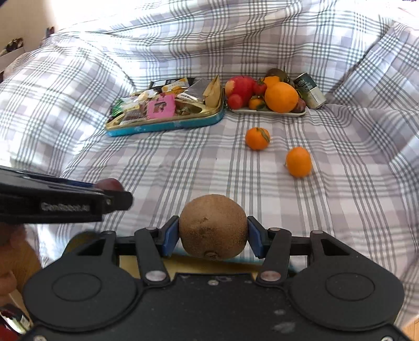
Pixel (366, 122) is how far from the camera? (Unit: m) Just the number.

0.281

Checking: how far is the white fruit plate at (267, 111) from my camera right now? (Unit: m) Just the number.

0.405

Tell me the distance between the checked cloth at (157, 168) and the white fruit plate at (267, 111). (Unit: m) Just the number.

0.260

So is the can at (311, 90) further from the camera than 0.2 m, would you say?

Yes

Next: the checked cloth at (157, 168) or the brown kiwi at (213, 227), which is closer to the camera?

brown kiwi

